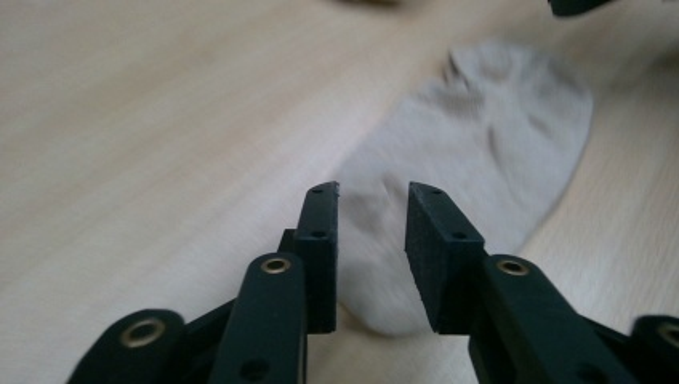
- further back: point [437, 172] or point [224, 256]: Point [437, 172].
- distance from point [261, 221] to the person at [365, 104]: Not in the image.
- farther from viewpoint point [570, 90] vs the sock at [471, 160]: Point [570, 90].
